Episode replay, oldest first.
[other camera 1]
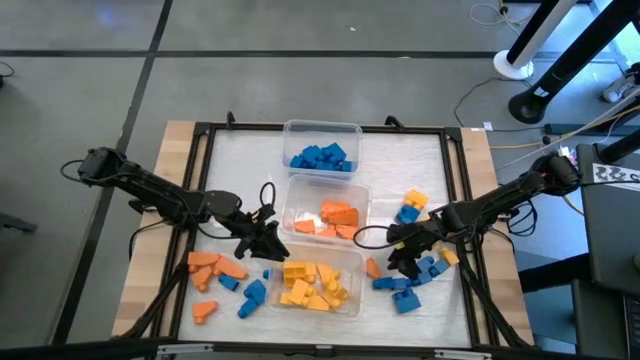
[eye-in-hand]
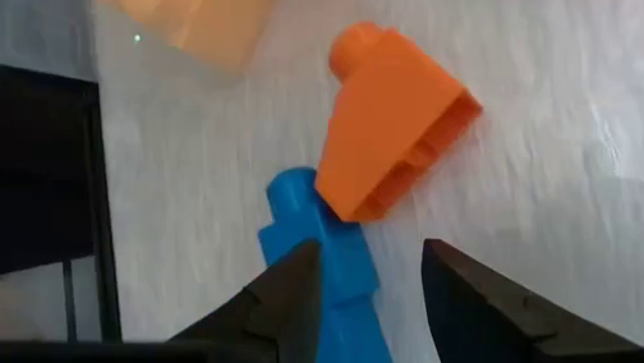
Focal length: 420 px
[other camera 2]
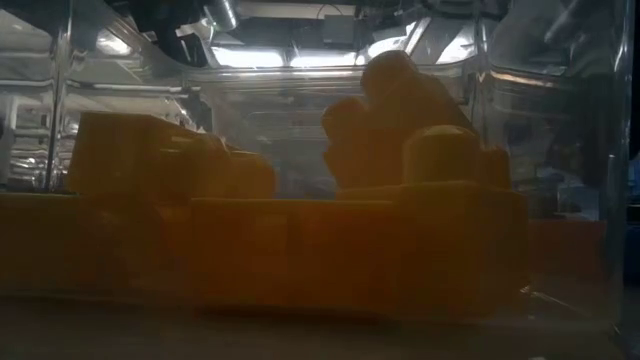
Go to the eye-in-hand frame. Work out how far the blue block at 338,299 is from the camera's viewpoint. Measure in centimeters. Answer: 15.5
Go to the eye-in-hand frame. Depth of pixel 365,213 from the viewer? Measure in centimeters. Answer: 16.4
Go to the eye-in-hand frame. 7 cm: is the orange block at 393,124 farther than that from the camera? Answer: yep
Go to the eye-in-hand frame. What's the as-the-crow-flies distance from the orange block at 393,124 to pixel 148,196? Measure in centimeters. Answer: 18.7
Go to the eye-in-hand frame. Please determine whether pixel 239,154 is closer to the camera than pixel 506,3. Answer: nope
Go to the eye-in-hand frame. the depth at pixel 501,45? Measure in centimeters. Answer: 15.6
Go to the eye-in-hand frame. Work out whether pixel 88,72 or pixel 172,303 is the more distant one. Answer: pixel 88,72
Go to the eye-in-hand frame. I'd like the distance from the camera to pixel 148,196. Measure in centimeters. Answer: 27.0
